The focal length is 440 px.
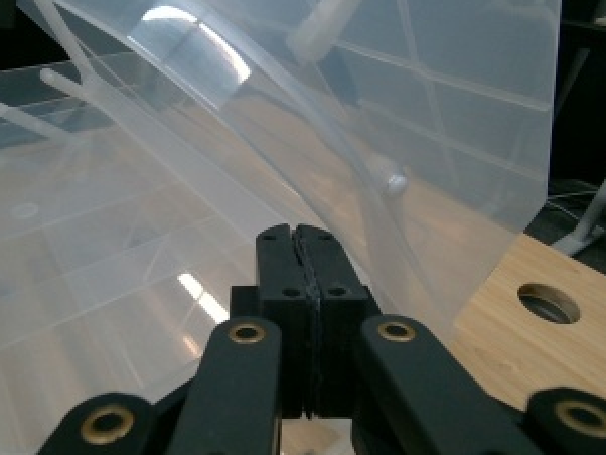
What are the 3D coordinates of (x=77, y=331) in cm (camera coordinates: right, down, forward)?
(-14.2, 6.6, 26.2)

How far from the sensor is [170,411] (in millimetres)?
61

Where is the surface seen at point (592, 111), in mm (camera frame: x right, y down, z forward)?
(1142, -460, 1859)

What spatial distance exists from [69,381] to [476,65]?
0.836 feet

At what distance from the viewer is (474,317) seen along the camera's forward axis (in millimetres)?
382

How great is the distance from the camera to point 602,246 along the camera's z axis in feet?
5.45

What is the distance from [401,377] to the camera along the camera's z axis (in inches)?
2.46

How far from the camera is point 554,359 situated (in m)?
0.36

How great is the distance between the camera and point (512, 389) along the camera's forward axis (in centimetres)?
32.8

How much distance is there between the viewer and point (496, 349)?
1.170ft

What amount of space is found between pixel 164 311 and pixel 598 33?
1063mm

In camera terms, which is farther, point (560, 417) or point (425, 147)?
point (425, 147)

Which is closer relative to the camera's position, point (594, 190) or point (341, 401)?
point (341, 401)

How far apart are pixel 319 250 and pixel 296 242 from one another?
15mm

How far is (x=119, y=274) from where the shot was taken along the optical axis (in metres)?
0.30

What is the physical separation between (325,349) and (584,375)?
345mm

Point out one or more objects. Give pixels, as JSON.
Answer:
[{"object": "base wall", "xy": [33, 321]}, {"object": "slanting lid", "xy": [395, 117]}]

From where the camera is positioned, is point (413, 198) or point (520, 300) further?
point (520, 300)
